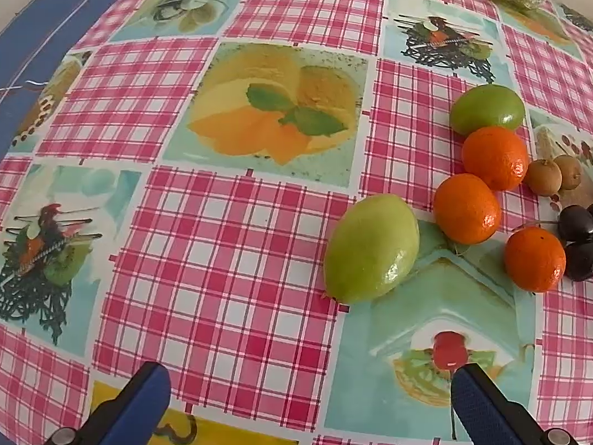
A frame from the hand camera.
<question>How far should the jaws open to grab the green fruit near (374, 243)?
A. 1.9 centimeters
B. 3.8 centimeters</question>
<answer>B</answer>
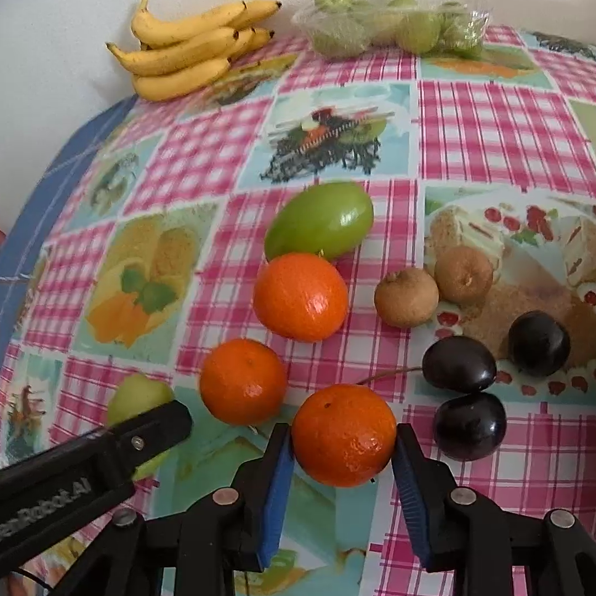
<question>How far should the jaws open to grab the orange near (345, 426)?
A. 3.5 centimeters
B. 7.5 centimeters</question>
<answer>A</answer>
